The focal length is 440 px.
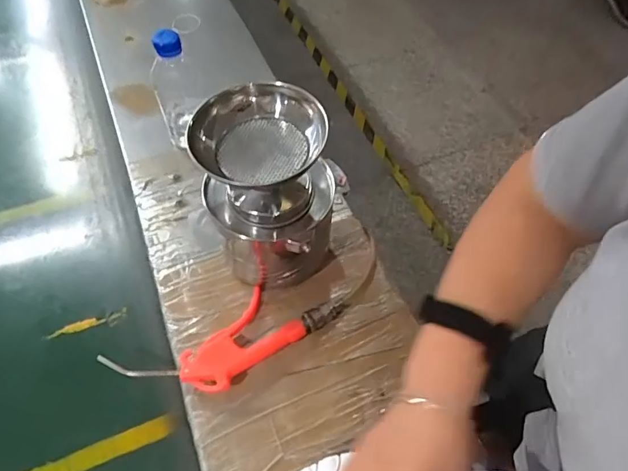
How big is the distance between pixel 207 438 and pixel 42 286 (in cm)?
30.2

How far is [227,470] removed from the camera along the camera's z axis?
421mm

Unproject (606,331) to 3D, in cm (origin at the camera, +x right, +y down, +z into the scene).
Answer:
(15.0, 4.9, 21.4)

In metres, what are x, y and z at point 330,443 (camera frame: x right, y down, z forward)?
(0.018, 0.210, 0.437)

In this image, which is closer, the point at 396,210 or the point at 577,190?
the point at 577,190

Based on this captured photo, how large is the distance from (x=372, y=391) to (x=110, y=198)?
45.4cm

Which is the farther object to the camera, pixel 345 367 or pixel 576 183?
pixel 345 367

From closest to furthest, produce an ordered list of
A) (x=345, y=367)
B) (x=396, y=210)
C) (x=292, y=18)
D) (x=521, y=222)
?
(x=521, y=222) < (x=345, y=367) < (x=396, y=210) < (x=292, y=18)

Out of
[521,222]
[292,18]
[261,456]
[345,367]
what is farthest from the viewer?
[292,18]

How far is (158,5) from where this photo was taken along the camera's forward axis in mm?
1239

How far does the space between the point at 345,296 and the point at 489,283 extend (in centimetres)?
22.3

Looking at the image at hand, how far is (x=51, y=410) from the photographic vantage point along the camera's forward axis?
55.2cm

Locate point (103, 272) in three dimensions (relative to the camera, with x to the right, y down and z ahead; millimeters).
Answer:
(-271, 48, 579)

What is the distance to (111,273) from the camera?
1.888 ft

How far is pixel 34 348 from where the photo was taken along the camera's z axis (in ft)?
1.82

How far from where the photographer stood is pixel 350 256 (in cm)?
56.4

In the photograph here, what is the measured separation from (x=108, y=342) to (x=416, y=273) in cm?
105.1

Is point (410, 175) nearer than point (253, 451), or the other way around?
point (253, 451)

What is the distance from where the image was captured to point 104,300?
1.835ft

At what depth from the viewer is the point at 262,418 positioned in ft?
1.47

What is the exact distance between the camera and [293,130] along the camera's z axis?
1.454 ft

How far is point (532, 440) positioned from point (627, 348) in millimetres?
219

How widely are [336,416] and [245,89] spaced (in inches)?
13.44
